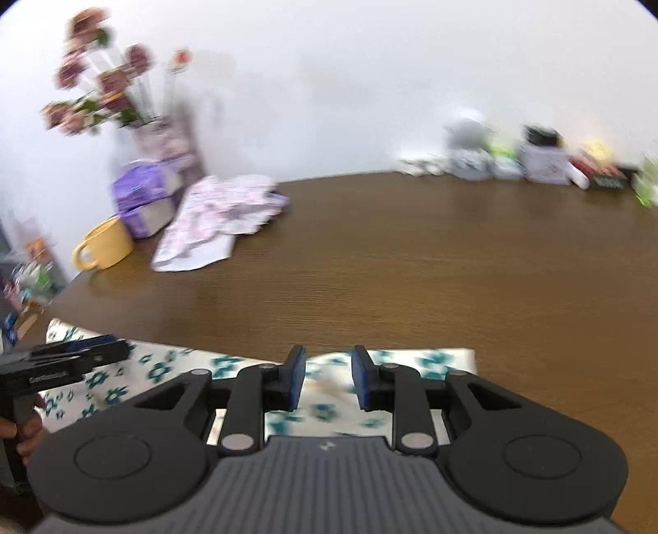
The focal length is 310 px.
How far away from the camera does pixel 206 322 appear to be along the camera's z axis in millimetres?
317

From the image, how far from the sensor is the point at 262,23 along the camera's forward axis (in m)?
0.478

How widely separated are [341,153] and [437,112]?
22.8cm

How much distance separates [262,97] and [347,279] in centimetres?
51.3

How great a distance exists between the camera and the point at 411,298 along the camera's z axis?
0.943 ft

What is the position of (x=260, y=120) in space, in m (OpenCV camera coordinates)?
(-0.158, -0.363, 0.629)

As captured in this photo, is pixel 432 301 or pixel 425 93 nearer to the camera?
pixel 432 301

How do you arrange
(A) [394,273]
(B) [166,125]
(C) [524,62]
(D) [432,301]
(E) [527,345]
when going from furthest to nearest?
(B) [166,125], (C) [524,62], (A) [394,273], (D) [432,301], (E) [527,345]

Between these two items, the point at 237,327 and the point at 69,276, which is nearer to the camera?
the point at 237,327

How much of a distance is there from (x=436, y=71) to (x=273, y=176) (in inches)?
17.54

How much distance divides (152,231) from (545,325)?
70.2 cm

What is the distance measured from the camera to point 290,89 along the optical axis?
0.569 metres

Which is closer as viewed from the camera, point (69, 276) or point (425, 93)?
point (425, 93)

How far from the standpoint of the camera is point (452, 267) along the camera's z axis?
314 mm

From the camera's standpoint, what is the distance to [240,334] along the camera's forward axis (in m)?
0.293

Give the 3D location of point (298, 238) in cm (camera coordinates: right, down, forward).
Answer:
(-4.3, -5.8, 43.6)

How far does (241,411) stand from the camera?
6.8 centimetres

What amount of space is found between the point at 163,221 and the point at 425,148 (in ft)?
1.951

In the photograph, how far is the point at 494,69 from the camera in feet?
1.416

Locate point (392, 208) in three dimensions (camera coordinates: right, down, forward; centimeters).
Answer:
(9.7, -10.9, 46.0)

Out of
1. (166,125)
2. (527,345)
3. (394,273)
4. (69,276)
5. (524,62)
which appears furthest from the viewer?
(69,276)

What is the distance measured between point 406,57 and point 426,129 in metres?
0.158

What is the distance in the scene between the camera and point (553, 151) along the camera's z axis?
428 mm
